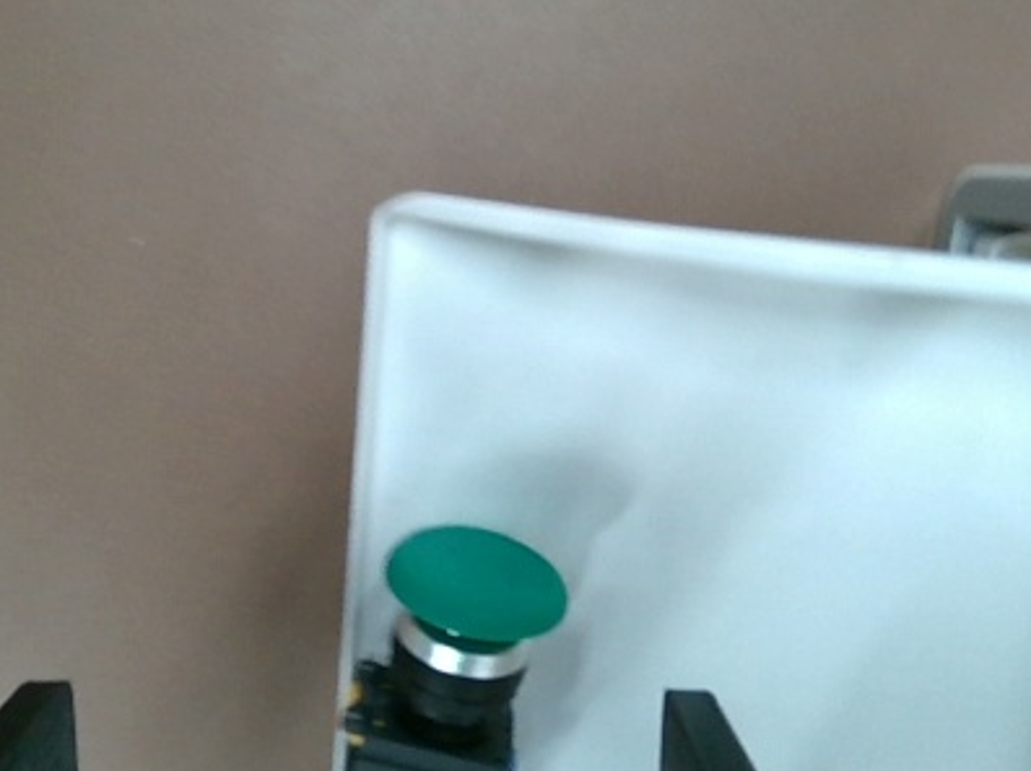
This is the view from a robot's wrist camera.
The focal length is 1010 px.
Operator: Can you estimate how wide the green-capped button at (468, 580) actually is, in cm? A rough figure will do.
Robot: 4 centimetres
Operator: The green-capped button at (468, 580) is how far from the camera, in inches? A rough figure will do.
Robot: 8 inches
